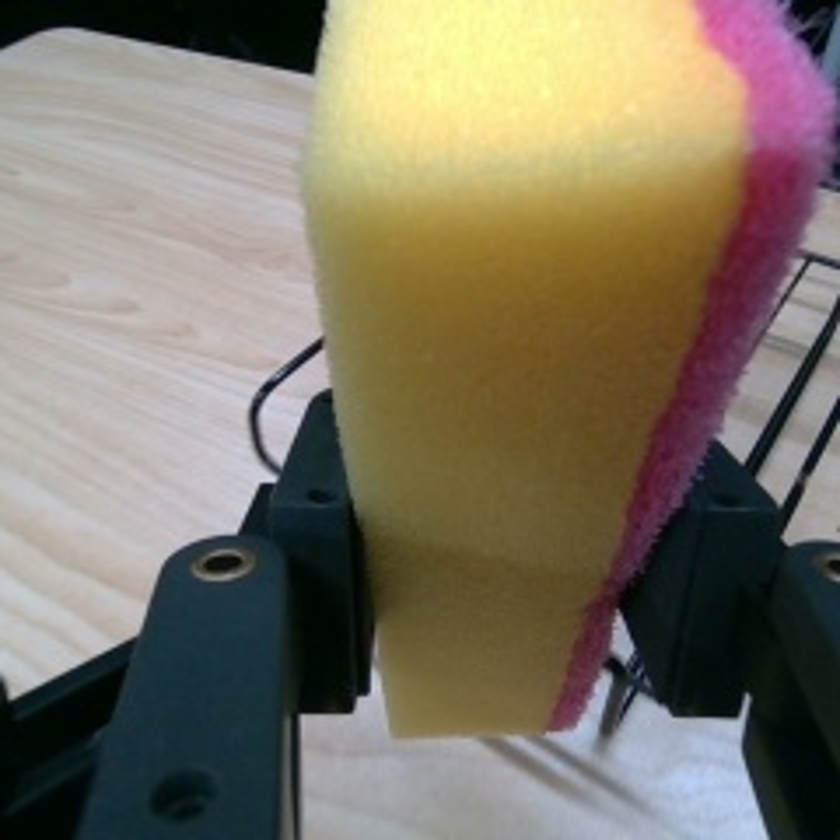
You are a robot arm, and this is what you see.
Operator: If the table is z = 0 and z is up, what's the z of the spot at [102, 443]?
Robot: 0 in
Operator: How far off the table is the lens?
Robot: 8 in
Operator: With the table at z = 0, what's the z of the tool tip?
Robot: 5 in
